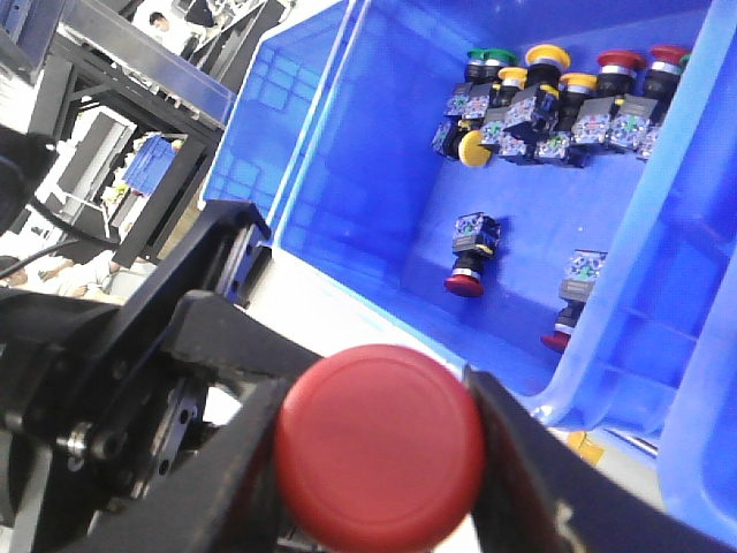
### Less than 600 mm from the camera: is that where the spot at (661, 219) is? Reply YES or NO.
YES

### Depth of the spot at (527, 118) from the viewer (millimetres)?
around 485 mm

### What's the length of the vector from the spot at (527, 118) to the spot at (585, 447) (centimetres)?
around 28.9 cm

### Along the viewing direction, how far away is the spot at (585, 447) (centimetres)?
around 49.7 cm

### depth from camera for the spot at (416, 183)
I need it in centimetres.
around 65.9 cm

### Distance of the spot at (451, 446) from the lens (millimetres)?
around 92 mm

